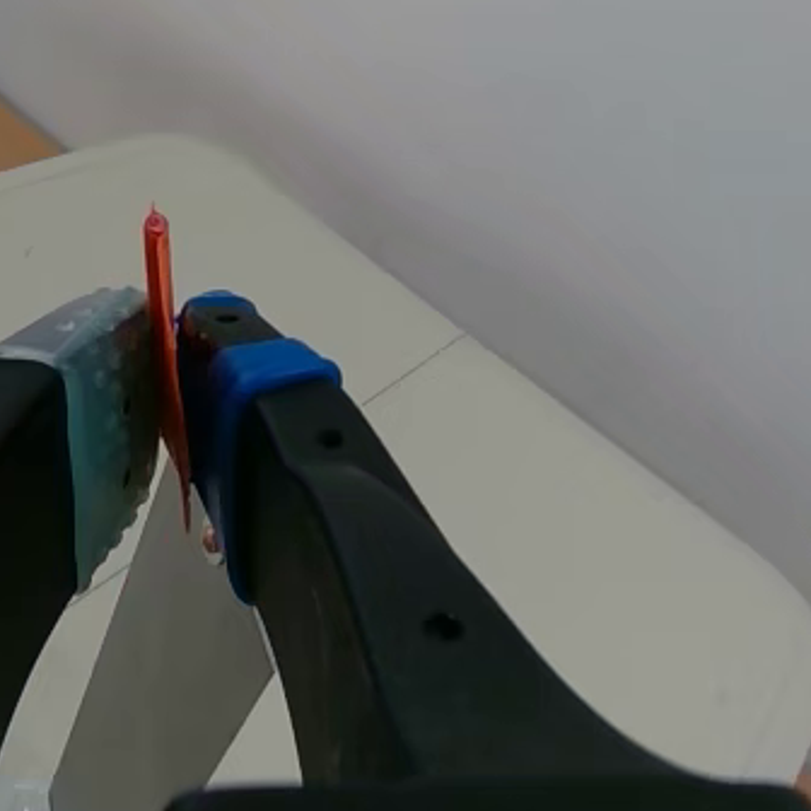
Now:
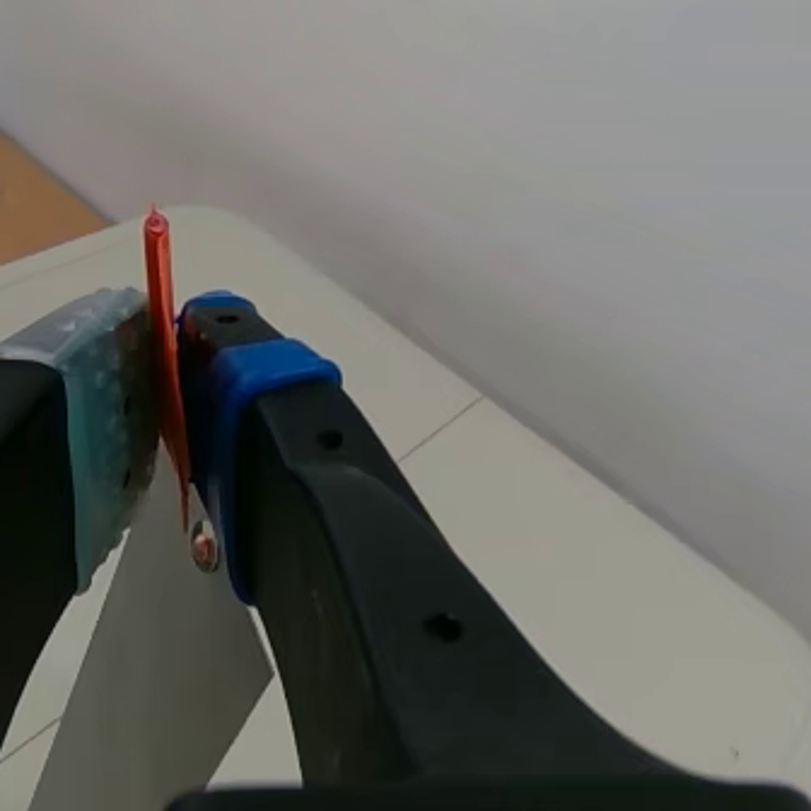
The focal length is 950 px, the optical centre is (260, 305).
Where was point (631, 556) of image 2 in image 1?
[616, 498]
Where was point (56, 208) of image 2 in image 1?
[22, 143]
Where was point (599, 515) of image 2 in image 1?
[584, 456]
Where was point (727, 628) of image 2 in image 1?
[714, 572]
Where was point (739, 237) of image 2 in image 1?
[735, 173]
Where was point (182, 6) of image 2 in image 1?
out of view
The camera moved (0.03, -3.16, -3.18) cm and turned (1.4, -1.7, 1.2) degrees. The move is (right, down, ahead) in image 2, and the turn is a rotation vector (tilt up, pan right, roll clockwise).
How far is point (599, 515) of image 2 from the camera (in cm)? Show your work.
Match in image 1: (584, 456)
Lens distortion: small
Corrected for the turn = (584, 456) rotated by (-1.4, 1.7, -1.2) degrees = (621, 474)
Disparity in y = 474 - 515 = -41 px
Pixels from centre = 474 - 305 = 169 px
Depth = (focal length * move down - pixels from centre * move ahead) / disparity = (950 * (-3.16) - 169 * (-3.18)) / (-41) = (-3002 - (-537.42)) / (-41) = -2464.58 / (-41) = 60.1 cm
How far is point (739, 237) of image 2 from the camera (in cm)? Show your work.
Match in image 1: (735, 173)
Lens distortion: small
Corrected for the turn = (735, 173) rotated by (-1.4, 1.7, -1.2) degrees = (766, 184)
Disparity in y = 184 - 237 = -53 px
Pixels from centre = 184 - 305 = -121 px
Depth = (focal length * move down - pixels from centre * move ahead) / disparity = (950 * (-3.16) - (-121) * (-3.18)) / (-53) = (-3002 - 384.78) / (-53) = -3386.78 / (-53) = 63.9 cm
